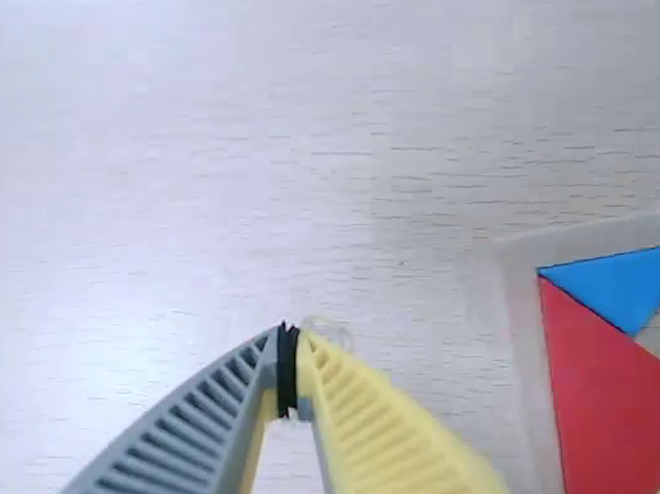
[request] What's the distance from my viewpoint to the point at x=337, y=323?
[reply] ~179 millimetres
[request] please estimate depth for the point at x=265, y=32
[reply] ~168 millimetres
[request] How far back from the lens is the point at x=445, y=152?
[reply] ~171 millimetres
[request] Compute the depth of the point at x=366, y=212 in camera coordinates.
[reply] ~174 millimetres
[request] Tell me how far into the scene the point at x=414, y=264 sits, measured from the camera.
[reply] ~175 millimetres
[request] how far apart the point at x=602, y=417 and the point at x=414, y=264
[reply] ~71 millimetres
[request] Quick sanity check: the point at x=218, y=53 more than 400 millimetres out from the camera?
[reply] No
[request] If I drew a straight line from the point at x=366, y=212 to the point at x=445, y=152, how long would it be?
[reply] ~29 millimetres
